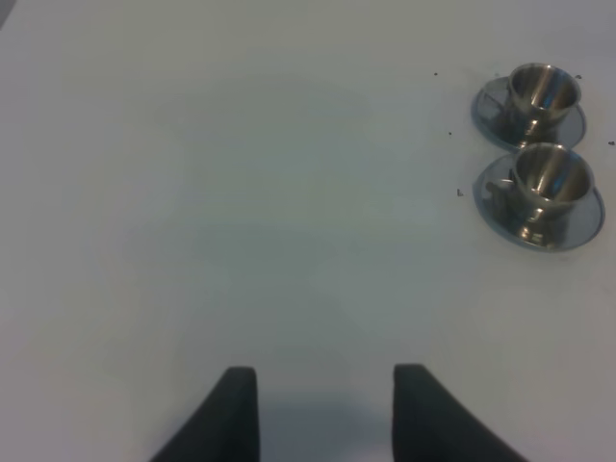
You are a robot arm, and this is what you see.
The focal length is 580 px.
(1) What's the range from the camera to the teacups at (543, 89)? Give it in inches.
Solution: 17.9 in.
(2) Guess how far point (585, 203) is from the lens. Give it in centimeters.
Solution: 41.4 cm.
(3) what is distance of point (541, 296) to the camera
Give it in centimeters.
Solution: 38.1 cm.
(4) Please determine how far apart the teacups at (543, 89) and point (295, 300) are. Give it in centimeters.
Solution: 25.9 cm.
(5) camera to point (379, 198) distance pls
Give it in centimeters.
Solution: 41.8 cm.
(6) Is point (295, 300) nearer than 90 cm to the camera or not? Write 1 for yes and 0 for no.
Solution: 1
